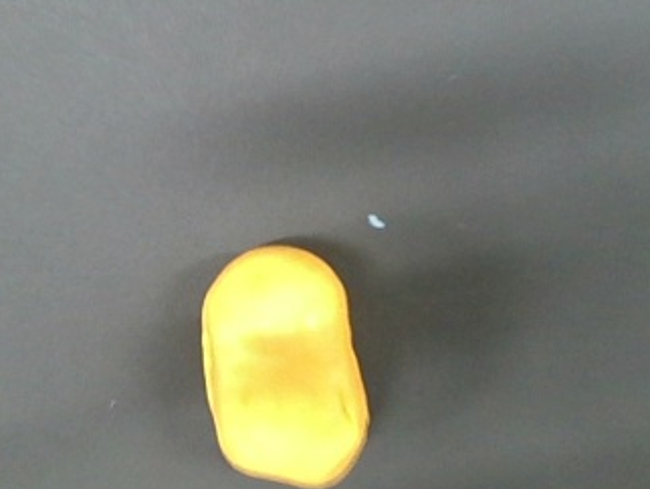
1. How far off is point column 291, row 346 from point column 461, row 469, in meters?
roughly 0.114 m
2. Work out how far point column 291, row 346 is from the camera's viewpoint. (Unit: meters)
roughly 0.251 m
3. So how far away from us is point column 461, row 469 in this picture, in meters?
roughly 0.322 m
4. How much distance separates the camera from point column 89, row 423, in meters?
roughly 0.301 m
